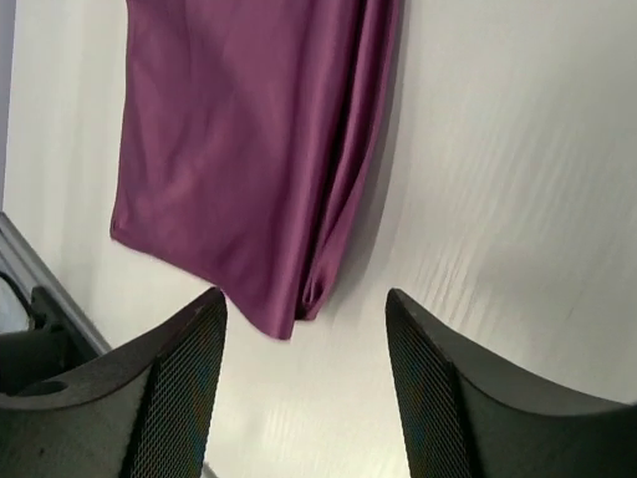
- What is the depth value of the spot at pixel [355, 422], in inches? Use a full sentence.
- The distance from the camera to the spot at pixel [355, 422] is 8.7 inches.
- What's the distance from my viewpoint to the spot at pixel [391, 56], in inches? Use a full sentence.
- The range from the camera to the spot at pixel [391, 56] is 7.9 inches.
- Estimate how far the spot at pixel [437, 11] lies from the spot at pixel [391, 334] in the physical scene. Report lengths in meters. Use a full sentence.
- Measured in 3D, the distance from the spot at pixel [391, 334] to the spot at pixel [437, 11] is 0.126 meters.
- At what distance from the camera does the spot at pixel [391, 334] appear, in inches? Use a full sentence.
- Along the camera's viewing axis, the spot at pixel [391, 334] is 5.5 inches out.
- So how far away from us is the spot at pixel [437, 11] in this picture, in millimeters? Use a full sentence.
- From where the picture was taken, the spot at pixel [437, 11] is about 187 millimeters away.
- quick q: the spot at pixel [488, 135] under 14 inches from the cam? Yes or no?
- Yes
